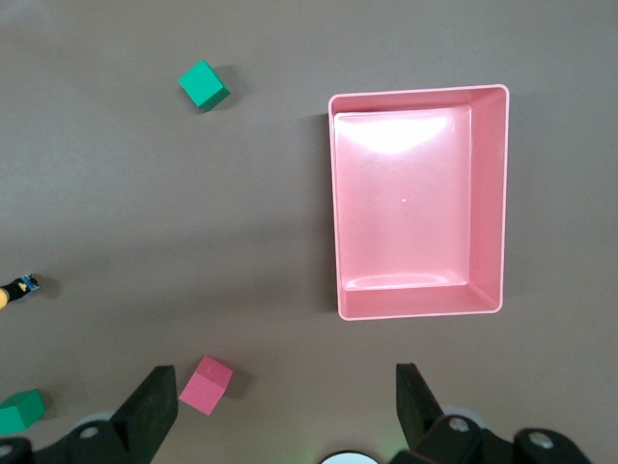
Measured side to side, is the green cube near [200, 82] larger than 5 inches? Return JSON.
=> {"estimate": false}
